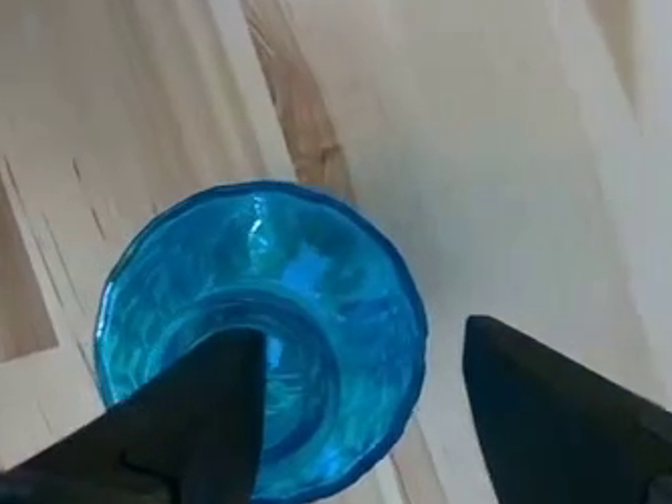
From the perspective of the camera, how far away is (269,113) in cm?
19.2

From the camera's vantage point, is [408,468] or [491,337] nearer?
[491,337]

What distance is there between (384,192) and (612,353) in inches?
3.40

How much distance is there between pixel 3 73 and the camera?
0.614 feet

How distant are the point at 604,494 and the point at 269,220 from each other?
0.252 feet

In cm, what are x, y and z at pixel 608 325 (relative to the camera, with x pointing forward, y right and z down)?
(20.3, 8.3, 2.2)

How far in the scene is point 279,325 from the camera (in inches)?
4.67

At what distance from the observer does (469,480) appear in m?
0.21

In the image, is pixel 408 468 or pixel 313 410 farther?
pixel 408 468

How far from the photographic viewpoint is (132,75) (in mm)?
189

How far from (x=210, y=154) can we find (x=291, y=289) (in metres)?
0.09

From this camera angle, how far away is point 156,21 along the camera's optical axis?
0.19 meters

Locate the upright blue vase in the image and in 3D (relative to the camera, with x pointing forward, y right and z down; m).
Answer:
(323,343), at (0.120, -0.002, 0.017)

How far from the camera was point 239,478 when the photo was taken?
3.26 inches

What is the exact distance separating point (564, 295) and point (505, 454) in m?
0.12

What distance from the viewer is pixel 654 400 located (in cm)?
20.7

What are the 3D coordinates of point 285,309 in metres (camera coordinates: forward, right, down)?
(0.119, -0.009, 0.010)
